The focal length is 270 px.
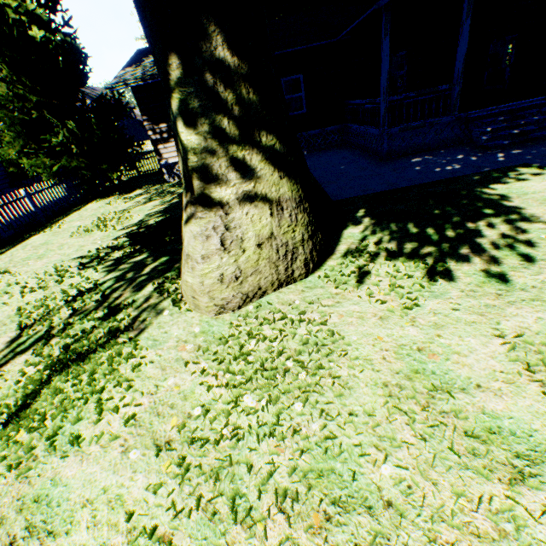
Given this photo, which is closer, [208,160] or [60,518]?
[60,518]

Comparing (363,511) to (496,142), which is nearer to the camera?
(363,511)

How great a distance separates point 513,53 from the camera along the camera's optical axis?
1302 cm

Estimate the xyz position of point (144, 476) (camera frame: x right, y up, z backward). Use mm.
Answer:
(-1157, -1834, -2461)

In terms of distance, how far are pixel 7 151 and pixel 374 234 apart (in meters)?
16.6

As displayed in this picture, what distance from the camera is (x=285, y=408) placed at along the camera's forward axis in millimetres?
2766

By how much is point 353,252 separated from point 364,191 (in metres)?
3.59

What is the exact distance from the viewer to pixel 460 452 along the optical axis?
2180mm

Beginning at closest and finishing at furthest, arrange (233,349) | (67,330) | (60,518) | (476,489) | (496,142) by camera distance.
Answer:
(476,489) < (60,518) < (233,349) < (67,330) < (496,142)

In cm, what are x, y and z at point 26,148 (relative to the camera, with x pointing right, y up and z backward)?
(-1187, 599, -1316)

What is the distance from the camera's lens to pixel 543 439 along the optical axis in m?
2.15

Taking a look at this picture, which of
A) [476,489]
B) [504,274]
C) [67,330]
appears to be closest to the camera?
[476,489]

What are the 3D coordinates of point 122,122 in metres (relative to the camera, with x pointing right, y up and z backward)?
(-26.92, 26.92, -48.81)

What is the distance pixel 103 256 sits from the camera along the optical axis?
717 centimetres

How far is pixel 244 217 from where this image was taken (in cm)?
401

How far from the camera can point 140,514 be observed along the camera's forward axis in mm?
2174

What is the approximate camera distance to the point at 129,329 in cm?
432

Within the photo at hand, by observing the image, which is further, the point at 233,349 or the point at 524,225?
the point at 524,225

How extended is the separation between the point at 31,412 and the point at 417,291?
5.19m

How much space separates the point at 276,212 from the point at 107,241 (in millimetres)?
6632

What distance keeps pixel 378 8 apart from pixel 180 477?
11.5m

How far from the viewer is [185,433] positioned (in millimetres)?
2729

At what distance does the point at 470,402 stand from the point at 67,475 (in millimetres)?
3825
